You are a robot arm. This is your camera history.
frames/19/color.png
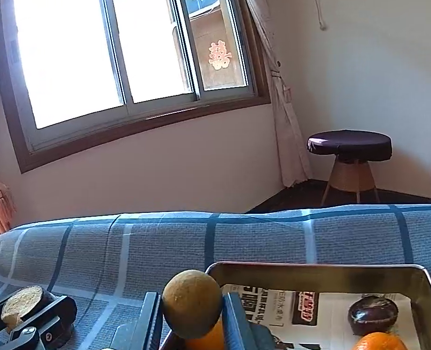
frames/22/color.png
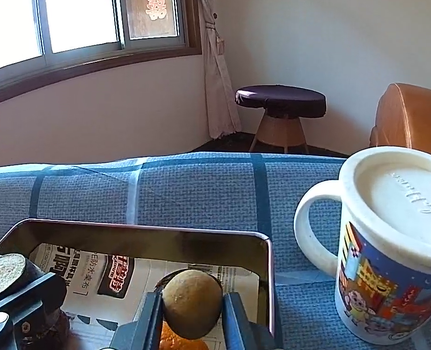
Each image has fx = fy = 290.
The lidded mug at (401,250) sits 9.9 centimeters from the camera.
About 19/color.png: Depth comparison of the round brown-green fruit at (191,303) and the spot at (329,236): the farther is the spot at (329,236).
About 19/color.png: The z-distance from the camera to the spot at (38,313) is 12.8 centimeters.
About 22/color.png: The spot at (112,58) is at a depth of 145.7 centimeters.
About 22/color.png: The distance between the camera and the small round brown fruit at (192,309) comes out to 10.4 centimeters.
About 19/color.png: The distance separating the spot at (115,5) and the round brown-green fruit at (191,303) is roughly 173.3 centimeters.
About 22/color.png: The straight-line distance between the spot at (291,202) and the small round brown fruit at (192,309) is 14.0 centimeters.
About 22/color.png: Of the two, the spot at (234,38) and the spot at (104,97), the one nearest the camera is the spot at (104,97).
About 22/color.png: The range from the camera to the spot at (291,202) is 22.1 centimeters.
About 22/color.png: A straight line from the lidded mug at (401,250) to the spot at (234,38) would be 246.4 centimeters long.
